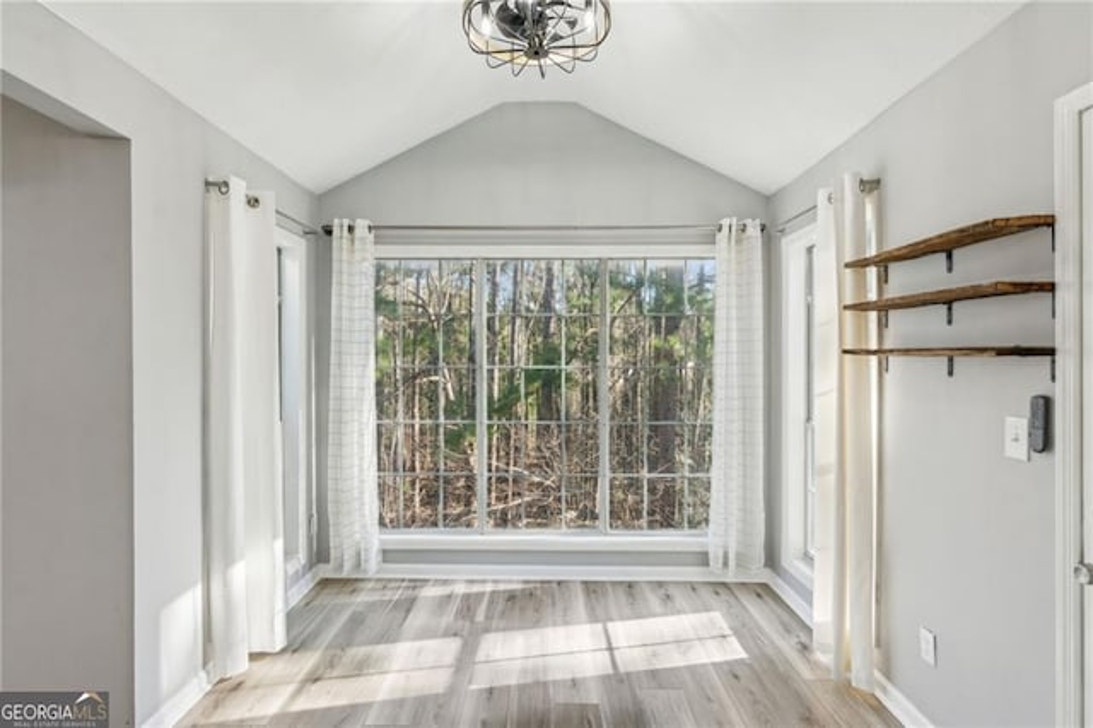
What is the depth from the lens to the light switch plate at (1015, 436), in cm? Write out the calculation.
Opposite edges: (1017, 416), (1017, 460)
Real size parallel to the image plane ≈ 12.5 cm
Size in the image = 460 - 416 = 44 px
Focal length ≈ 640 px
Depth = focal length · real size / size in the image = 640 · 12.5 / 44 = 181.8 cm
